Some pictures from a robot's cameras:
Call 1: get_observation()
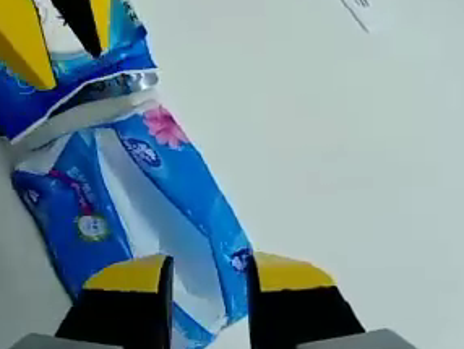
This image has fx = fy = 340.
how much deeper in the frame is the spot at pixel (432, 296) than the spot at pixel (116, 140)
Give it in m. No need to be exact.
0.12 m farther.
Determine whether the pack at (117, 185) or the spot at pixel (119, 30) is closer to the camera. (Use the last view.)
The pack at (117, 185) is closer.
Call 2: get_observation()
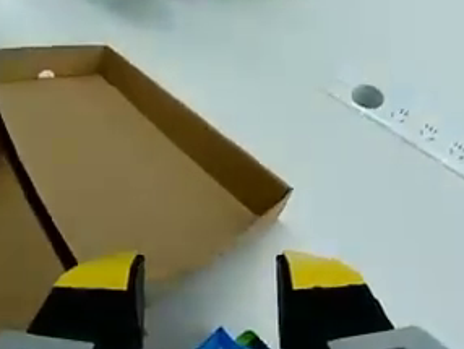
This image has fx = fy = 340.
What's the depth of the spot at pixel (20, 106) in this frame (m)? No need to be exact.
The spot at pixel (20, 106) sits about 0.29 m away.
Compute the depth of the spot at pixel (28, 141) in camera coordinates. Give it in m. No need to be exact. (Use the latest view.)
Roughly 0.25 m from the viewpoint.
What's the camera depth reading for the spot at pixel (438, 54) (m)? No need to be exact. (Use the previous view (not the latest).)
Roughly 0.40 m from the viewpoint.
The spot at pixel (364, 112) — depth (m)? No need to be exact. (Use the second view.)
Estimated at 0.37 m.
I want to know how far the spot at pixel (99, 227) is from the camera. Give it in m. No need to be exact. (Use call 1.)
Looks like 0.15 m.
